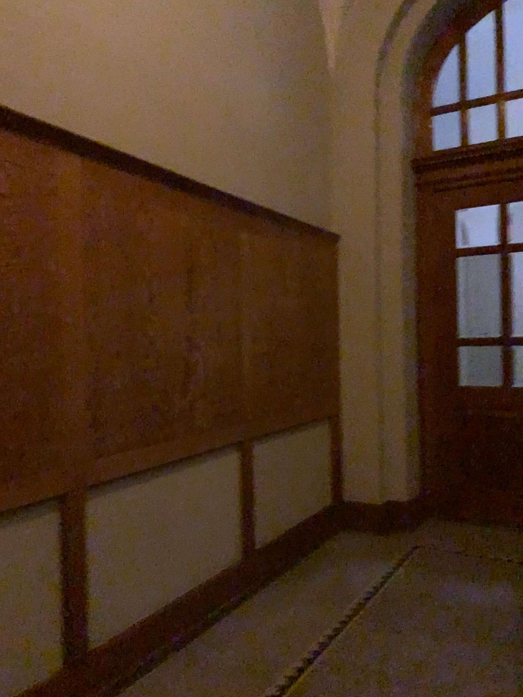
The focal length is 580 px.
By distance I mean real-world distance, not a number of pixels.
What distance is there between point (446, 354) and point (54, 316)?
3294 millimetres

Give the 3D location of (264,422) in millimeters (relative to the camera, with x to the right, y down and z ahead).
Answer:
(24, 507, 3619)

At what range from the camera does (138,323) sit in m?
2.60

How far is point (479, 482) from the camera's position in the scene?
442 cm

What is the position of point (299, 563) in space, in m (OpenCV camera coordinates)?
(0.25, 1.44, 3.75)

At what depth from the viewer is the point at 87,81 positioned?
7.89 feet

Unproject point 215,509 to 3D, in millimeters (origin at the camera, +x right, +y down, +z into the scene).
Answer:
(-247, 919, 3164)

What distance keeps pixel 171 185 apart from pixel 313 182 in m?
1.73

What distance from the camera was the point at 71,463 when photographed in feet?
7.37

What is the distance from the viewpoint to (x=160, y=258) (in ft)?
9.00

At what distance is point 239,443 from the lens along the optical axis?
3.37 meters

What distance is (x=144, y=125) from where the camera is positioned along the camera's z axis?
2719 millimetres

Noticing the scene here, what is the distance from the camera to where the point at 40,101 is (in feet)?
7.22

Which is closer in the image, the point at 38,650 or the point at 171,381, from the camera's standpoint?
the point at 38,650

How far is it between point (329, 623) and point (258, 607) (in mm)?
408

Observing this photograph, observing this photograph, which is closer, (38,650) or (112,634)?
(38,650)

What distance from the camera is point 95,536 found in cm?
239

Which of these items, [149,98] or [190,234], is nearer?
[149,98]

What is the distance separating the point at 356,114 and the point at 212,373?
8.23 feet

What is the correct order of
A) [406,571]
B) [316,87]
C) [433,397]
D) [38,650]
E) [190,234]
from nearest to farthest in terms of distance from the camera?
[38,650] < [190,234] < [406,571] < [316,87] < [433,397]

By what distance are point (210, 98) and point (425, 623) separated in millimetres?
2984

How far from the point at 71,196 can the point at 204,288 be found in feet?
3.14

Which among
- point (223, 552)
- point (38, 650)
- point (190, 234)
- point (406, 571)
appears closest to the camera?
point (38, 650)
